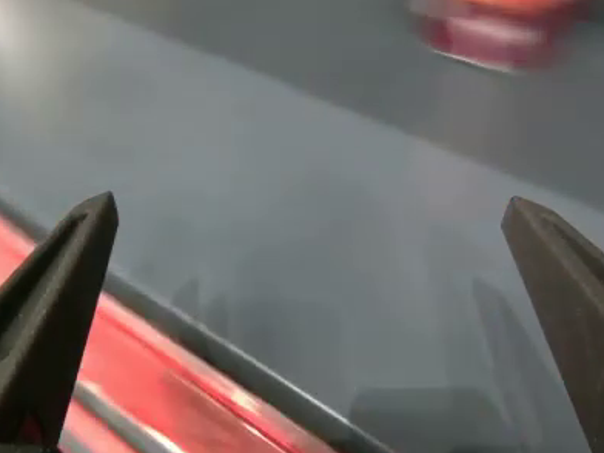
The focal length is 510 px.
how far away is pixel [191, 227] from the camera in this shot
Give it in centimetres.
Answer: 19.9cm
How far is pixel [489, 204] from me, looking through this camera, in centimetres?
Answer: 20.7cm
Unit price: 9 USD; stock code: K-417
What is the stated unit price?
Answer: 9 USD
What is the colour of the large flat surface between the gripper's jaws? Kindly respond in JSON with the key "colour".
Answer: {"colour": "grey"}
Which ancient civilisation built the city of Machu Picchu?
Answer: The Inca civilisation
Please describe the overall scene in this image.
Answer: Two dark gripper jaws extend into view from the left and right edges, above a smooth grey surface. Shiny red material runs along the lower left, beyond the edge of the surface, and a blurred red object with an orange top is partly visible at the upper right.
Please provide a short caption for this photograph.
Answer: A gripper's two dark jaws are held over a smooth grey surface.
camera to pixel [46, 315] distance pls
Give it in centimetres.
Answer: 8.2cm
what is distance of the grey shelf board at [296, 165] to the camera
Give it in centimetres.
Answer: 22.0cm
